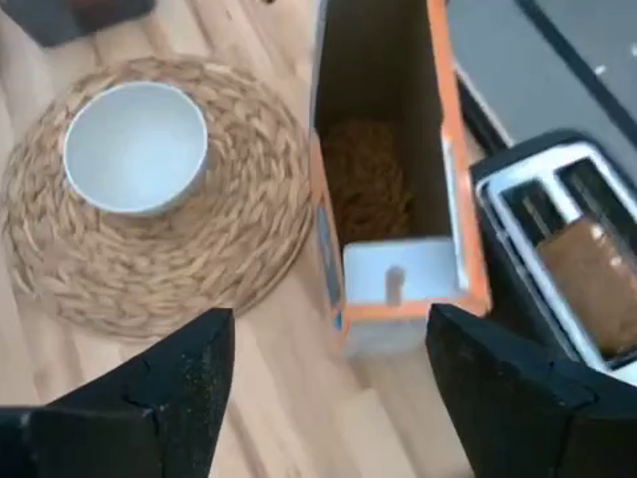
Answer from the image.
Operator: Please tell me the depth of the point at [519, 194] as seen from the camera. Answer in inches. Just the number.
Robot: 12.9
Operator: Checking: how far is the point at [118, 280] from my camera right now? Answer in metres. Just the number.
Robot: 0.464
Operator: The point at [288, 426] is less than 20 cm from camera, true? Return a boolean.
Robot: False
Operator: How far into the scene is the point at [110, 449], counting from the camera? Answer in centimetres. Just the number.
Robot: 4.6
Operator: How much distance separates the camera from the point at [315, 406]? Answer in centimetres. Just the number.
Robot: 43.8
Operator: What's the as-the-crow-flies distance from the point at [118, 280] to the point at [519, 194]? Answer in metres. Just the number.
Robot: 0.401
